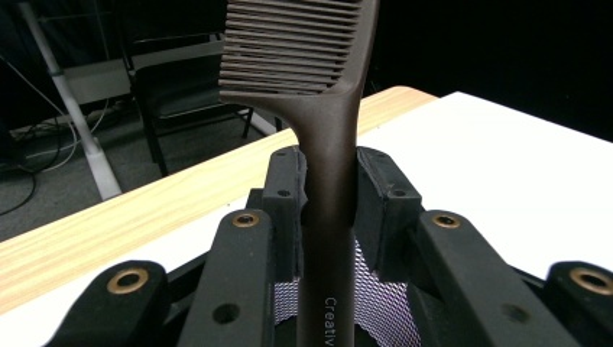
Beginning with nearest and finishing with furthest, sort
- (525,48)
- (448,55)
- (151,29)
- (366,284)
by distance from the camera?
(366,284) → (151,29) → (525,48) → (448,55)

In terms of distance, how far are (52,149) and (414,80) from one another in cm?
166.5

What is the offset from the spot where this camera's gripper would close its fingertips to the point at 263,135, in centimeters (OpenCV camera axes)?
(-22.1, -19.1, 143.4)

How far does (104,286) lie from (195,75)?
1125 mm

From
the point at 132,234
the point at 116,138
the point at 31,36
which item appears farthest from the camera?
the point at 116,138

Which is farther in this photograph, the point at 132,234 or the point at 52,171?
the point at 52,171

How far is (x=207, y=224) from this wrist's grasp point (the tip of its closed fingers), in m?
0.173

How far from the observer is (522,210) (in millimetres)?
277

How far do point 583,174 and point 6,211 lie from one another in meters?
1.626

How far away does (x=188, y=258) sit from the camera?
0.228 metres

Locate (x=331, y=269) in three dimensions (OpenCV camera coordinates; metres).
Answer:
(0.008, 0.031, 0.101)

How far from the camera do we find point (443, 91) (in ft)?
3.990

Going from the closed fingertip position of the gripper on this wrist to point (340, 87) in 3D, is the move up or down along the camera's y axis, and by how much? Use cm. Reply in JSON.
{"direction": "up", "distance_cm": 2.9}

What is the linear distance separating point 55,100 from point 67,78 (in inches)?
13.75

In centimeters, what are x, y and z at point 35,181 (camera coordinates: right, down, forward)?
(-111.9, 3.2, 128.3)

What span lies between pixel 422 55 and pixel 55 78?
1.396 metres

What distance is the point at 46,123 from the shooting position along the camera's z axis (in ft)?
5.000

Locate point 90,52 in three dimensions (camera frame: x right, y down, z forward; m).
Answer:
(-1.029, -0.575, 1.480)

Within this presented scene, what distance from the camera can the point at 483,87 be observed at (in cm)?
107.6

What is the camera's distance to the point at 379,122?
0.428m

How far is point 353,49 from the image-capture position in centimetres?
10.1

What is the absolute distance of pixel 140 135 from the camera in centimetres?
158.5

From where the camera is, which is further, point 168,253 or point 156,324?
point 168,253

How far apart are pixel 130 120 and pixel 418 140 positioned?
1.738 m

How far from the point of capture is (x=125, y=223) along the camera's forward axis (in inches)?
10.97

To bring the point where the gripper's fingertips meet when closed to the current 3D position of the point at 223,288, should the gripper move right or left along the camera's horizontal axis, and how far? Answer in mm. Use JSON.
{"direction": "left", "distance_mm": 24}

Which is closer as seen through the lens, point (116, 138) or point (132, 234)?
point (132, 234)
